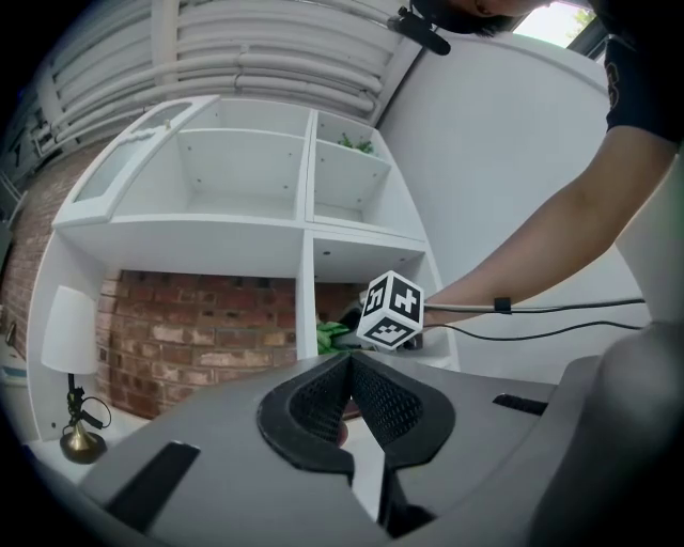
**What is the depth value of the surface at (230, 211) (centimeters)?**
It's 46.5 cm away.

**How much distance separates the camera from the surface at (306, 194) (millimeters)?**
Depth: 287 mm.

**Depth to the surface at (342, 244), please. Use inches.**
The depth is 11.1 in.

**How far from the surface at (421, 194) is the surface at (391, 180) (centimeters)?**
~42.1 cm

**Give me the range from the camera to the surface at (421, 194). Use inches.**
Looks like 30.8 in.

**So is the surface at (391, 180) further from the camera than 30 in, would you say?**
No.

